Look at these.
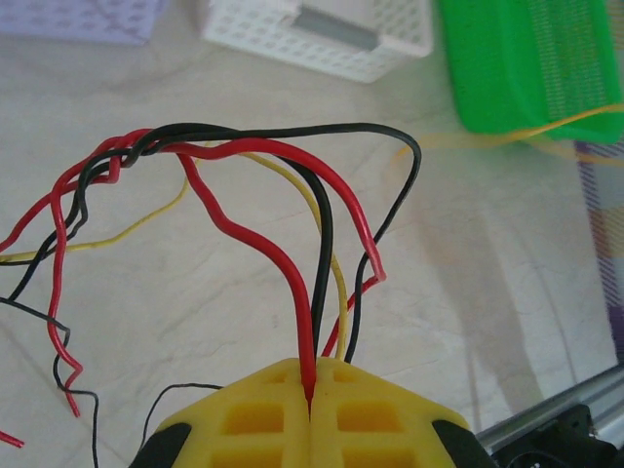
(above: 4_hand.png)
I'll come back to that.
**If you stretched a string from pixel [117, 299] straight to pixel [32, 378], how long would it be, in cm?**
6.7 cm.

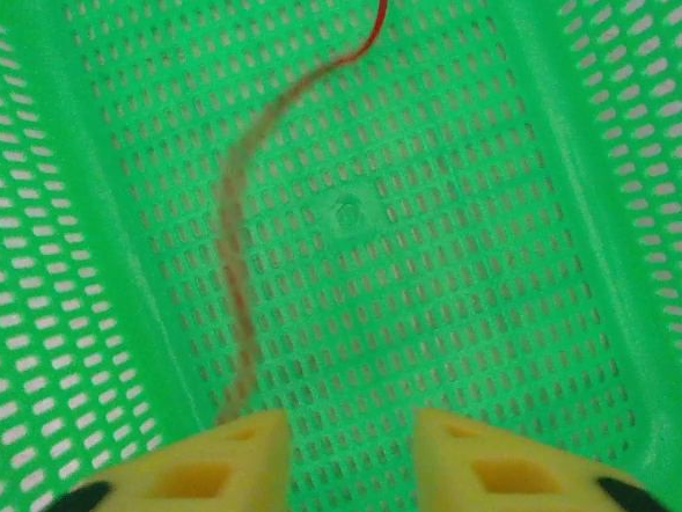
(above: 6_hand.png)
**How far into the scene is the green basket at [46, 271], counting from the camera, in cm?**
15.5 cm.

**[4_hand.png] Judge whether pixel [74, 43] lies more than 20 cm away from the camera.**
Yes.

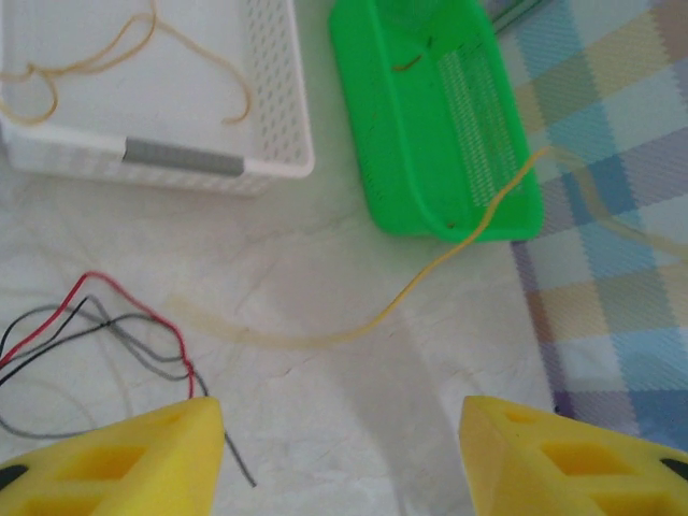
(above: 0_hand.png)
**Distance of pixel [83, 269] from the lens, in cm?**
29.8 cm.

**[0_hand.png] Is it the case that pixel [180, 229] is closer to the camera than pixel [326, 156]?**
Yes.

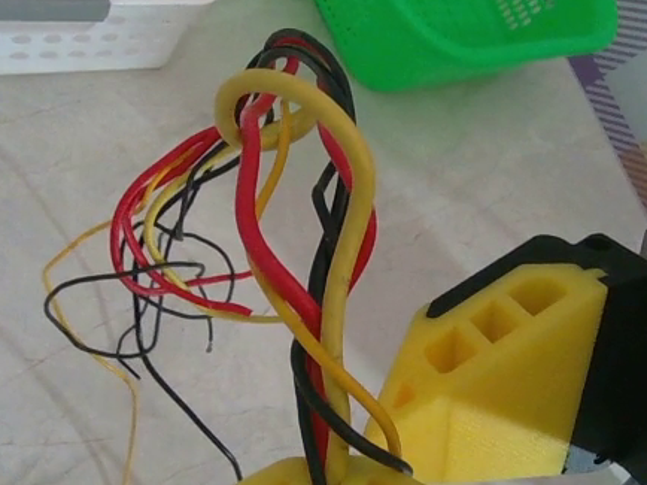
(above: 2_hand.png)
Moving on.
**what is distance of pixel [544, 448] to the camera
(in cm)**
13.9 cm.

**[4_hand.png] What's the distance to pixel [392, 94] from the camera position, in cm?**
44.2 cm.

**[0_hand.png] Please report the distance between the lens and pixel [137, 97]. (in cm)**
35.1 cm.

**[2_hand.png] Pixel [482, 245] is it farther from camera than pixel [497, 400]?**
Yes.

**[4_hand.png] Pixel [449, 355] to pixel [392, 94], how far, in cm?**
30.4 cm.

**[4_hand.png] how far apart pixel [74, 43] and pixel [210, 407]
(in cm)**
31.7 cm.

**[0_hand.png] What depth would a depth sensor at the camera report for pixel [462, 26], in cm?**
60.8 cm.

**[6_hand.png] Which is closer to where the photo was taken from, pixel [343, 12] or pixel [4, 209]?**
Pixel [4, 209].

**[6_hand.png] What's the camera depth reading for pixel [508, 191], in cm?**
18.9 cm.

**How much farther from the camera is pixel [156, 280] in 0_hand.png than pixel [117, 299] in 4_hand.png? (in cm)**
5.6 cm.

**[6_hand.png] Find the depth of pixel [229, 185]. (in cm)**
19.2 cm.

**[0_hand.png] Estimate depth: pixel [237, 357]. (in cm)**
35.3 cm.

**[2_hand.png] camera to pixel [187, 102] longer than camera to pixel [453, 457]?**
Yes.

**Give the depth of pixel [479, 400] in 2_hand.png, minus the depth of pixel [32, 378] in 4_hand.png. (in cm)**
-12.1 cm.

